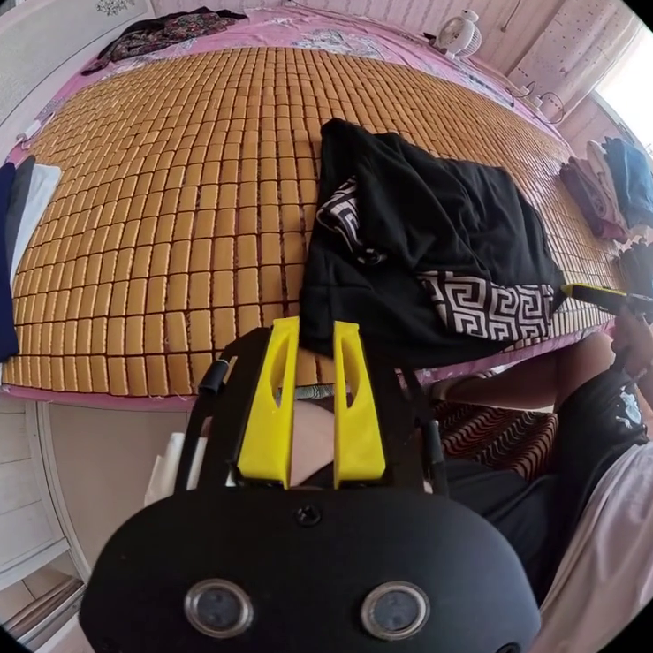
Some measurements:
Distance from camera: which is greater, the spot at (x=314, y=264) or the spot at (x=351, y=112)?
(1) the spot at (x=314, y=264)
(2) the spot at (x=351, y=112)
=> 2
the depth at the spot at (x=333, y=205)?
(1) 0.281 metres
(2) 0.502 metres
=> 1
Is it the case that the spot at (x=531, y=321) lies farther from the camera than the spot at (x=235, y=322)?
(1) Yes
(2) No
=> 1
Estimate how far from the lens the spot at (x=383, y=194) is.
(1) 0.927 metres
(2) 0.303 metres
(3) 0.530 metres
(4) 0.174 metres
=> 2
